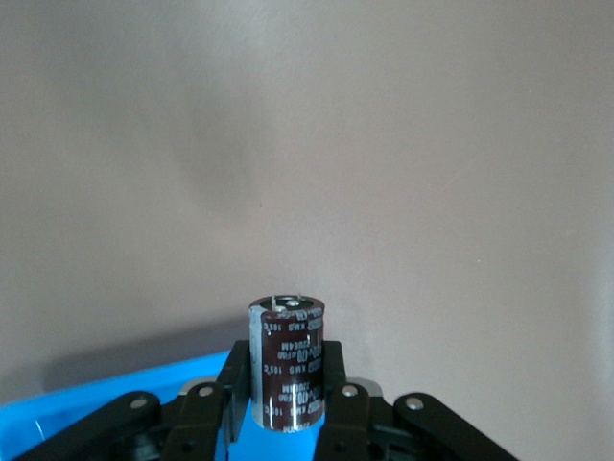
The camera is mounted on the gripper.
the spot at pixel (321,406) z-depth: 14.4 cm
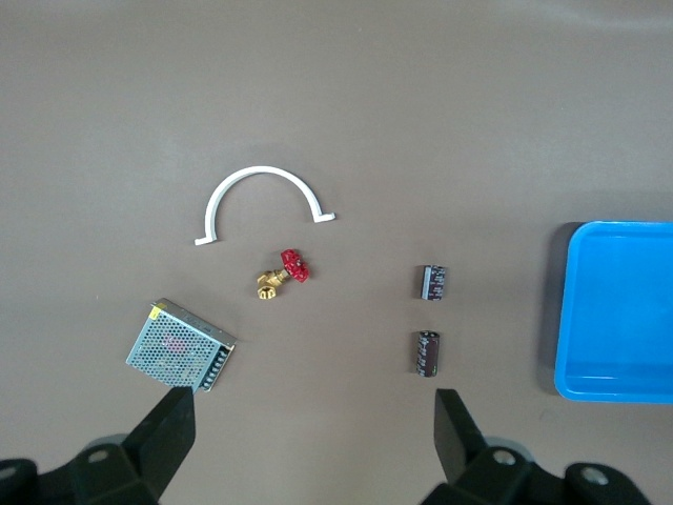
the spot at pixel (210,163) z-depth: 58.0 cm
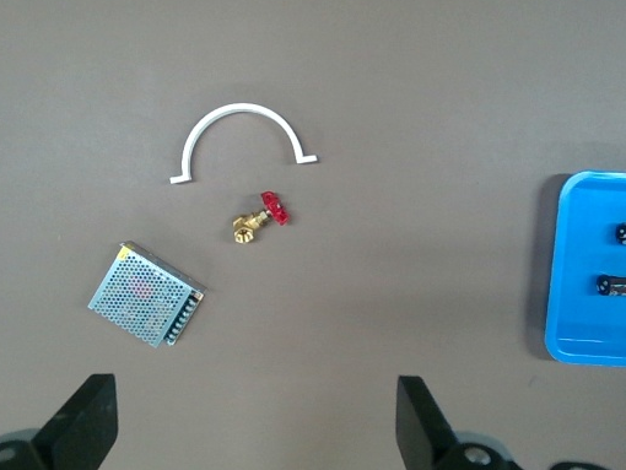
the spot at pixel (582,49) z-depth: 66.3 cm
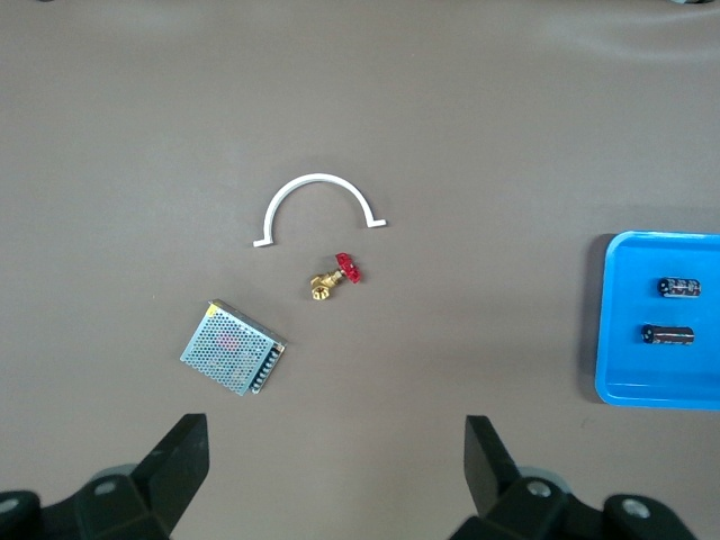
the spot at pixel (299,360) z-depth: 68.3 cm
